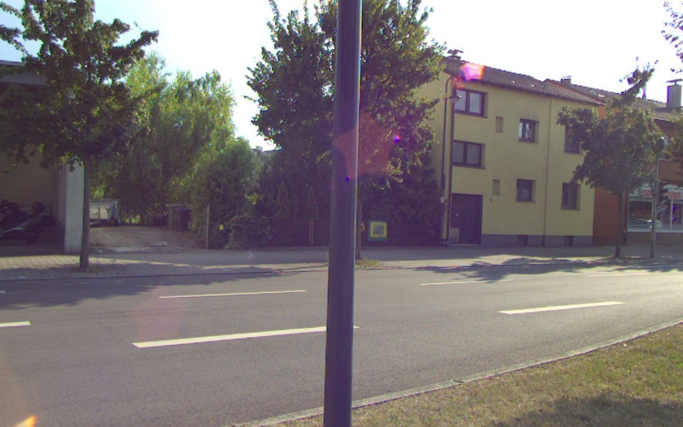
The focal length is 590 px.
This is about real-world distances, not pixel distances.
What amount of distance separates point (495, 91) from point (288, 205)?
38.1 ft

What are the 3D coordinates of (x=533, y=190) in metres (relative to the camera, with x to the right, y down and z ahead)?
(9.21, -1.04, 29.49)

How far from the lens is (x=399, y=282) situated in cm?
1272

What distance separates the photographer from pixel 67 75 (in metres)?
13.5

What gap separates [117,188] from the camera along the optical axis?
89.5 feet

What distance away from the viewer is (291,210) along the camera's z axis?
22.3m

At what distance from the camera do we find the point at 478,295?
11.1 m

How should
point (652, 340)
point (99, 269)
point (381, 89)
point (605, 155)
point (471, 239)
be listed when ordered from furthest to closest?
point (471, 239)
point (605, 155)
point (381, 89)
point (99, 269)
point (652, 340)

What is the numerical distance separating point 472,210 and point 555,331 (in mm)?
19910

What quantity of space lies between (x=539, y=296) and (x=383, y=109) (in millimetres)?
10545

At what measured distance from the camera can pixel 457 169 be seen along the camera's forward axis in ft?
86.6

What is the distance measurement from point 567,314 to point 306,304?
397cm

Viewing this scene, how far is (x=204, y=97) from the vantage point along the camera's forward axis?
29.9 meters

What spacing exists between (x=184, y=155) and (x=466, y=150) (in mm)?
13612

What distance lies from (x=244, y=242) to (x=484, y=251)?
9.10 metres

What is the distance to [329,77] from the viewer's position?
2680mm

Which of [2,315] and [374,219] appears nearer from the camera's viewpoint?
[2,315]

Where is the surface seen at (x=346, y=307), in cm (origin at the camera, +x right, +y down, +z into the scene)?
(6, 141, 926)

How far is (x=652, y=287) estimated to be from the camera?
517 inches

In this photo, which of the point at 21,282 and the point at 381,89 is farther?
the point at 381,89

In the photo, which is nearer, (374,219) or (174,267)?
(174,267)

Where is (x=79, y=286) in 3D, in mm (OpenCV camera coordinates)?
(-4767, 1275, 10389)

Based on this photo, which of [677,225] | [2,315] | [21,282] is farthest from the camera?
[677,225]
